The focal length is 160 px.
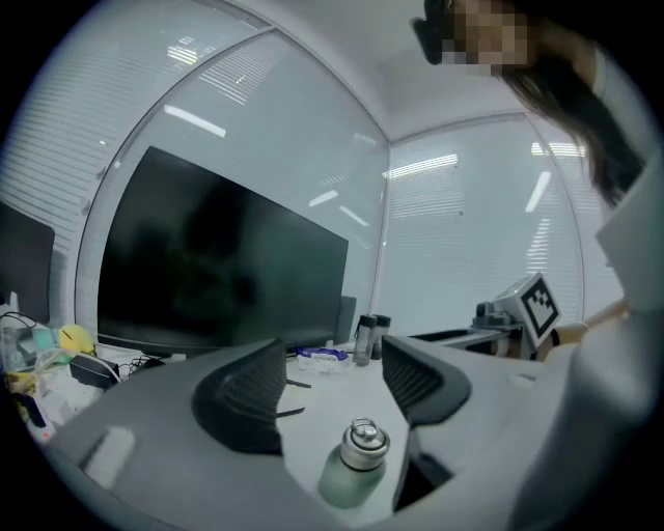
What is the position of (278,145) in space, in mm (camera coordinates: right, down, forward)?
(-207, -442, 487)

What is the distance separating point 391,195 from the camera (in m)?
1.047

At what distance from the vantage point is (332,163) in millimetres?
688

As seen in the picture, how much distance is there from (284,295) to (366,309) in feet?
2.247

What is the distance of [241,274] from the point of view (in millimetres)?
296

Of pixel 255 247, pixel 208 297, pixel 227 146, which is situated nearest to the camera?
pixel 208 297

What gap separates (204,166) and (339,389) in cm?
74.5

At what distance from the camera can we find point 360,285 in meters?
0.877

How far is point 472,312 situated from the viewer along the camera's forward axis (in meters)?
0.575

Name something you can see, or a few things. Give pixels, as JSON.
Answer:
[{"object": "metal ring-top lid", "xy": [365, 441]}]

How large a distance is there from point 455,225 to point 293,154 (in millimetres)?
873

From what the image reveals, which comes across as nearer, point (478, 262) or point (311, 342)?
point (311, 342)

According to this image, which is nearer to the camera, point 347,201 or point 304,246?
point 304,246

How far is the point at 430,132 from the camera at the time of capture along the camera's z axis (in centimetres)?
89.1

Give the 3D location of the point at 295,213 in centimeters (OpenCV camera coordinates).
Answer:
(-10.2, -13.2, 39.6)

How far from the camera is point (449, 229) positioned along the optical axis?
732mm

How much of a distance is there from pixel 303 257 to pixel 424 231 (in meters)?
0.763

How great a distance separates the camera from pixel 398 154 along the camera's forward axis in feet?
3.511
